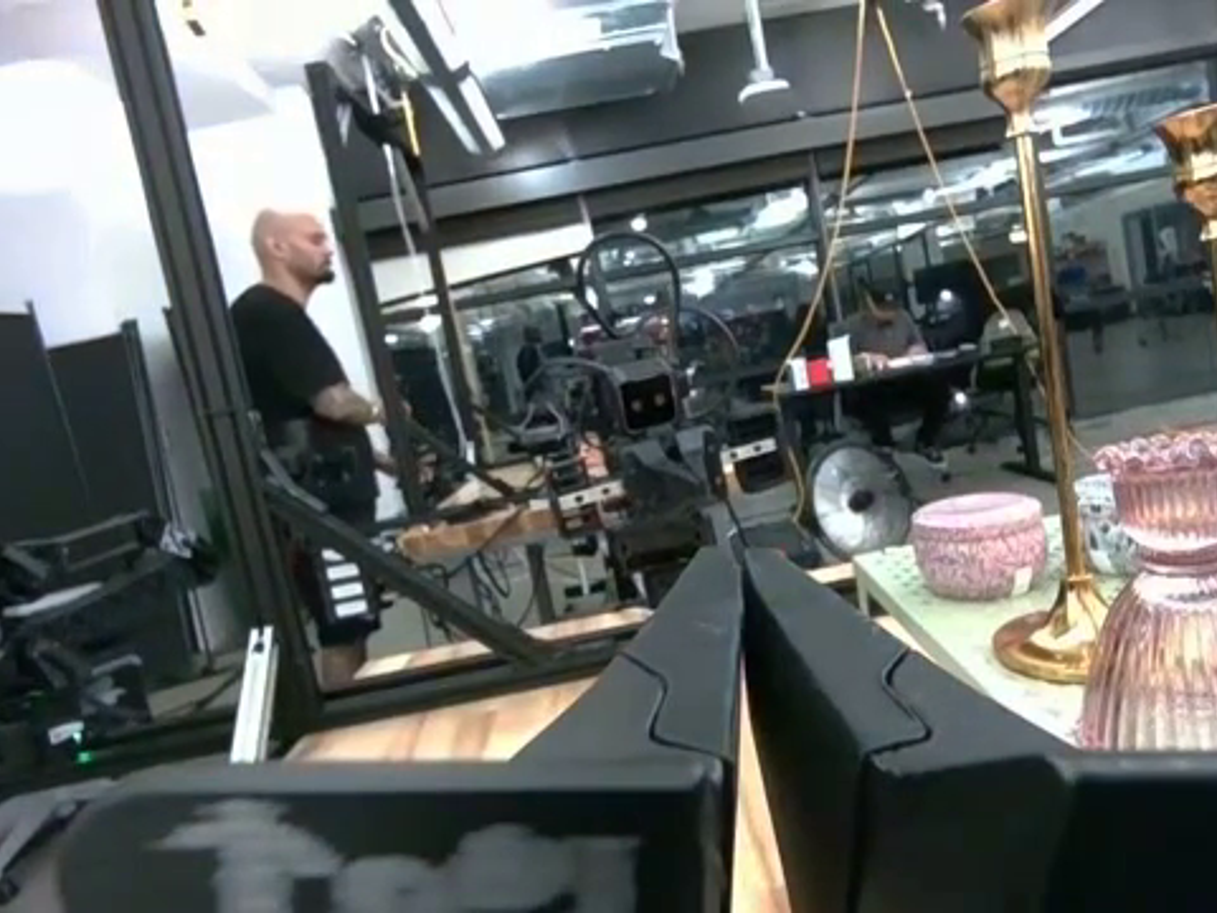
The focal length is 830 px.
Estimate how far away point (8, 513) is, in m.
2.487
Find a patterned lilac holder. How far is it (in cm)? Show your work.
Pixel: (974, 531)
Opposite edges: (917, 554), (1046, 540)
Apparent size = √((1046 - 917)² + (554 - 540)²) = 130 px
True size ≈ 5.8 cm
Depth = focal length · true size / apparent size = 830 · 5.8 / 130 = 37.0 cm
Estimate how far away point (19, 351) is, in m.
2.732
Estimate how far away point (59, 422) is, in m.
2.783
